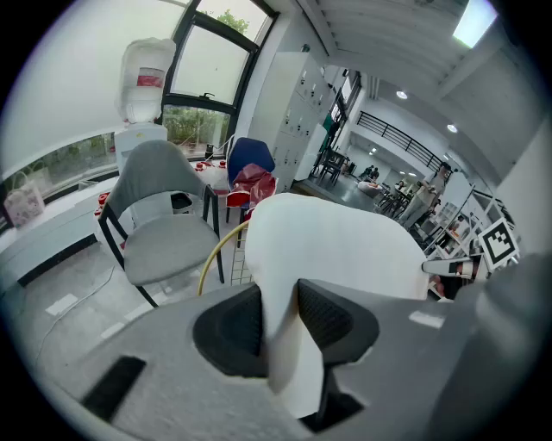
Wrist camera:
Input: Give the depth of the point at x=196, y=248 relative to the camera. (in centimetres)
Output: 49
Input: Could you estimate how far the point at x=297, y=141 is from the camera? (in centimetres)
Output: 154
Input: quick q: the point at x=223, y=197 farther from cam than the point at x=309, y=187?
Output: No
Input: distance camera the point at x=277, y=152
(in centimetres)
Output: 137
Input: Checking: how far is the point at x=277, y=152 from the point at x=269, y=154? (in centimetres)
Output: 31
